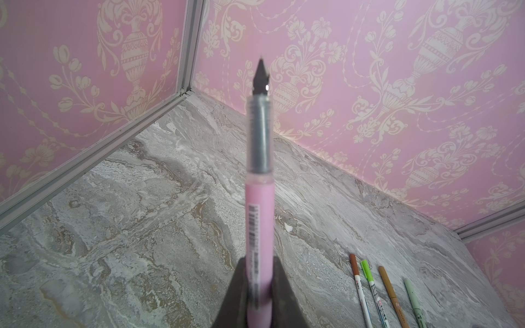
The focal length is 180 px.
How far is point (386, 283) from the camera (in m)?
0.407
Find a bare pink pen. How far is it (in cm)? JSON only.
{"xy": [259, 188], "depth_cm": 6.6}
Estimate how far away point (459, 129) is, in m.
0.547
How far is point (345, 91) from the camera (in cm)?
55.6
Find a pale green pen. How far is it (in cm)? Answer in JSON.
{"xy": [416, 308], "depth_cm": 39.6}
